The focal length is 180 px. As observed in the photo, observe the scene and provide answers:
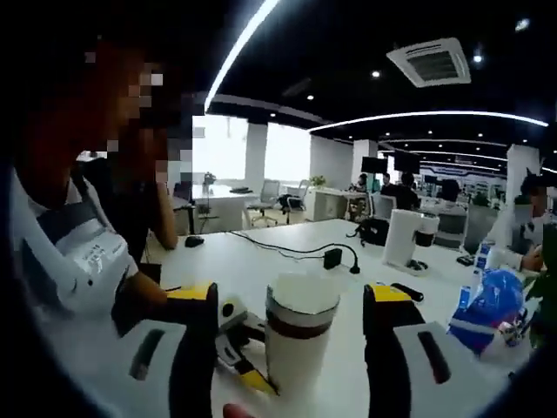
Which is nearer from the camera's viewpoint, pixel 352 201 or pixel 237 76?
pixel 237 76

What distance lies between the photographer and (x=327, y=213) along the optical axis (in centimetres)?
415.9

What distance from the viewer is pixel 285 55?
88.87 inches

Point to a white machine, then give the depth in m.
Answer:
(406, 240), 0.573 m

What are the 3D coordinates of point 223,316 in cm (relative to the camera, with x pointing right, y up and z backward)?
(-9.4, -16.1, -21.6)

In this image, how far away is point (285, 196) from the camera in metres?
3.257

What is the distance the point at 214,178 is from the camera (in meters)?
3.155

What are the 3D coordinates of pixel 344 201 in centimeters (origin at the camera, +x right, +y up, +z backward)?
(124.6, 7.0, -399.6)

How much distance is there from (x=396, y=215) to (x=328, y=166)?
18.596 feet

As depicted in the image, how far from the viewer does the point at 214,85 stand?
2681 mm

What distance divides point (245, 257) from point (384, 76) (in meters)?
3.508

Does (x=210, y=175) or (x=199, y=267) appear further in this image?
(x=210, y=175)

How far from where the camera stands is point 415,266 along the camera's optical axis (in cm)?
54.9

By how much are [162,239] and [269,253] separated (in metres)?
0.451

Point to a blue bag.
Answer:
(480, 310)

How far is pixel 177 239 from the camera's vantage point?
2.190 feet

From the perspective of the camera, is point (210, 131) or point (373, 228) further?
point (210, 131)

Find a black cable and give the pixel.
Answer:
(300,252)

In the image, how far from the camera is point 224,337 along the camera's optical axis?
0.677 feet

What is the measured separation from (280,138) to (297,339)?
5.726 m
